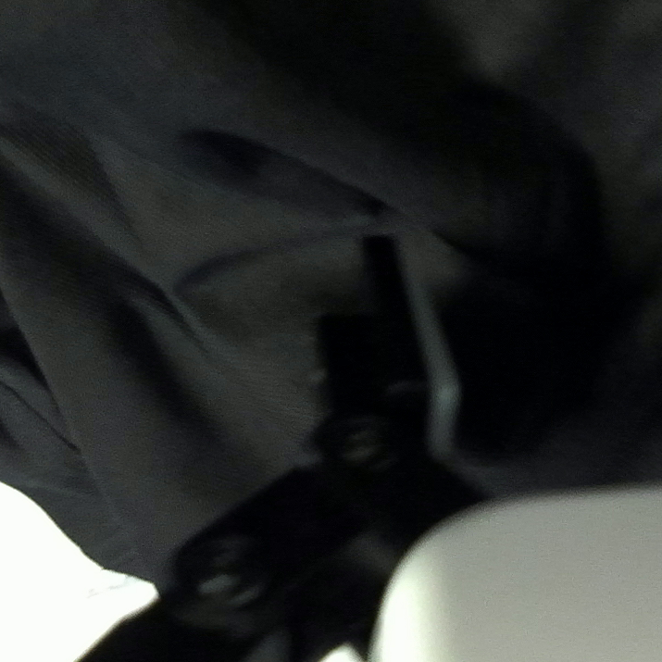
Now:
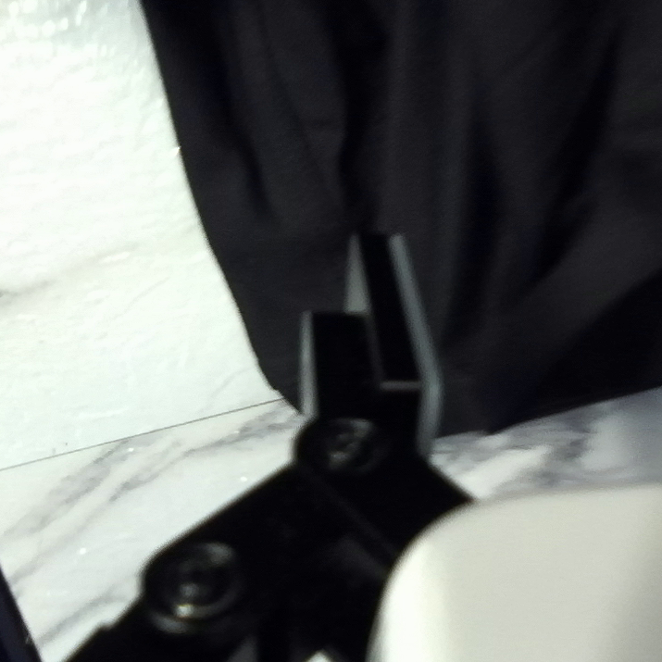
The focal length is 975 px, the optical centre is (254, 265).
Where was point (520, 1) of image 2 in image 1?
[126, 294]
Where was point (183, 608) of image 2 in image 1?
on the gripper
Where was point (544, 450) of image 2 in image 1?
hidden
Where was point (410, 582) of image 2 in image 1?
on the gripper
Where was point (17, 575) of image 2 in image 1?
out of view
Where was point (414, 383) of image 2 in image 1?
on the gripper
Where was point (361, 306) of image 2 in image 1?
on the gripper
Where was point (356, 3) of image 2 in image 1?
out of view
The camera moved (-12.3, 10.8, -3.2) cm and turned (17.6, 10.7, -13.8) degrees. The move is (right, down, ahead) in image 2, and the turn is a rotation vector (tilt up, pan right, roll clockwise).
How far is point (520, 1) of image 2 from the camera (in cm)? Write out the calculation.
Match in image 1: (126, 294)
Lens distortion: small
With the camera's turn undone = (126, 294) rotated by (-17.6, -10.7, 13.8) degrees = (-121, 554)
Disparity in x = -121 − 520 = -641 px
Pixels from centre = -121 − 254 = -375 px
Depth = (focal length × move right − pixels from centre × move ahead) / disparity = (975 × (-12.3) − (-375) × (-3.2)) / (-641) = (-11992.5 − 1200) / (-641) = -13192.5 / (-641) = 20.6 cm
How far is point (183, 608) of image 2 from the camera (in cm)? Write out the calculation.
Match in image 1: it moves with the camera, so can't triangulate
Depth ≈ 9.3 cm
